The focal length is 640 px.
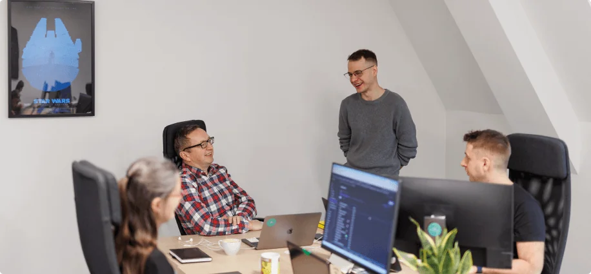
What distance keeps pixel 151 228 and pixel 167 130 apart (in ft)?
4.98

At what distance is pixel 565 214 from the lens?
2.77 meters

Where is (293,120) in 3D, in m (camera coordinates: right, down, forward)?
(-0.01, -0.13, 4.82)

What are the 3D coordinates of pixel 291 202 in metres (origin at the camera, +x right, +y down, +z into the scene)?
(-0.03, 0.50, 4.90)

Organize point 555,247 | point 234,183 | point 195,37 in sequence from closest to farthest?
point 555,247
point 234,183
point 195,37

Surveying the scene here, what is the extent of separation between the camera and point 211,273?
2607mm

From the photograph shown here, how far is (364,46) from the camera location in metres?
5.02

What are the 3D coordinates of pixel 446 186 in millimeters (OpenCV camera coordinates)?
(546, 180, 2334)

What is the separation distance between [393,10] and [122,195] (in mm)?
3499

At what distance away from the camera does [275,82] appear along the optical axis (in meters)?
4.72

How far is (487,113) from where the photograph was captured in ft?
15.8

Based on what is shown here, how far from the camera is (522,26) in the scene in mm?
3924

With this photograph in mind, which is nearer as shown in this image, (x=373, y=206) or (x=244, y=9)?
(x=373, y=206)

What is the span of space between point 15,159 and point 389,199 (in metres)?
2.77

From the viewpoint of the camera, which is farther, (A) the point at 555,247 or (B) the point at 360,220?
(A) the point at 555,247

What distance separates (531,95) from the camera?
403 centimetres

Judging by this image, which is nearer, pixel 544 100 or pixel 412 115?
pixel 544 100

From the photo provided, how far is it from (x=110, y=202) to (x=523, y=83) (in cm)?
294

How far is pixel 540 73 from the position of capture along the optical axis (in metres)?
3.99

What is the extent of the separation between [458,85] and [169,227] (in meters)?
2.43

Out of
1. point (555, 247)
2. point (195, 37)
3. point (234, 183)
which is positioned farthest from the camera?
point (195, 37)

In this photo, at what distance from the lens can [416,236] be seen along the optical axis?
2393 mm

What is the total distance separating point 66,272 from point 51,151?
0.81 m
